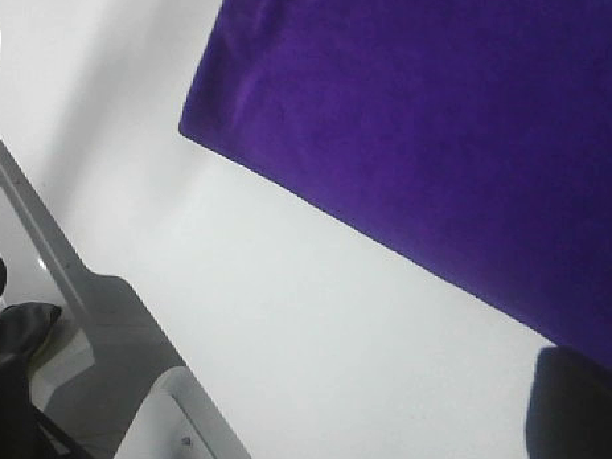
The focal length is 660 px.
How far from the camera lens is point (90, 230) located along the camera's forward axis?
460 mm

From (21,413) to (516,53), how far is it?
0.223 metres

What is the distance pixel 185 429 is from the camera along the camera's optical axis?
614mm

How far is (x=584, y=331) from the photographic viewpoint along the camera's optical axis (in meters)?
0.241

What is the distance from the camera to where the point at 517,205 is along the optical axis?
25.9cm

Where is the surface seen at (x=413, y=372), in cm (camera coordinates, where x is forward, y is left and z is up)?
(28.2, -4.5, -6.0)

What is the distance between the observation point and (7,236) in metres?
1.091

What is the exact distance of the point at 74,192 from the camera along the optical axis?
0.479m

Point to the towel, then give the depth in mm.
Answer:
(488, 105), 269 mm

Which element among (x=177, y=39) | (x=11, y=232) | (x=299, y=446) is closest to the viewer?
(x=299, y=446)

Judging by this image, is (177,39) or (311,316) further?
(177,39)

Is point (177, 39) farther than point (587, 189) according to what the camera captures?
Yes

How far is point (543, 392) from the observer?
11.7 centimetres

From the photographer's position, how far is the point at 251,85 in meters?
0.359

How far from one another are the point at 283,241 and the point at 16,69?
1.177ft

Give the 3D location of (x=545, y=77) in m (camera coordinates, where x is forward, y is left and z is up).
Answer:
(0.256, -0.090, 0.058)

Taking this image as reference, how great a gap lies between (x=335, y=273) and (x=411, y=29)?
0.115 metres

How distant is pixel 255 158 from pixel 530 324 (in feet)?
0.548
